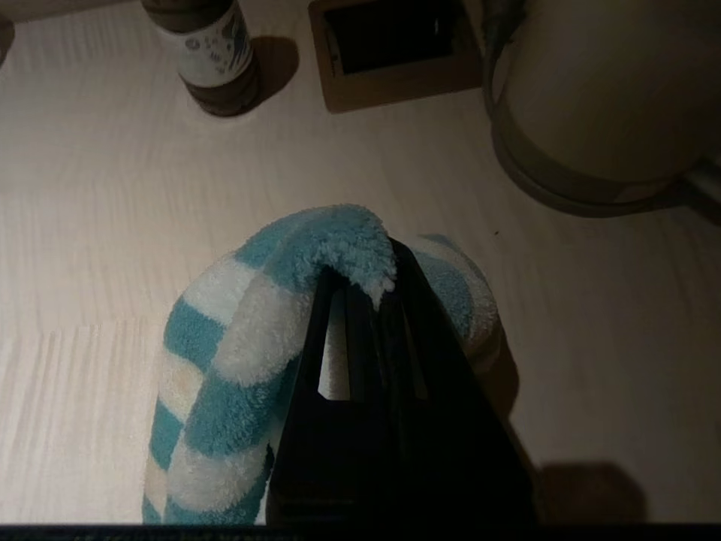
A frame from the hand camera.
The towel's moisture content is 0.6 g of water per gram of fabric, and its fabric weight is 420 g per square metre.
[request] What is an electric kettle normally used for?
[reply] It is normally used for boiling water.
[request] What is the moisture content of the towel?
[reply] The towel's moisture content is 0.6 g of water per gram of fabric.
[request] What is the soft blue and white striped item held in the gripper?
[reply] A towel
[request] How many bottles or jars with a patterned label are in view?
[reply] Just one
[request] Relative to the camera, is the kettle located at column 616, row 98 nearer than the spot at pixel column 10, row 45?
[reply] Yes
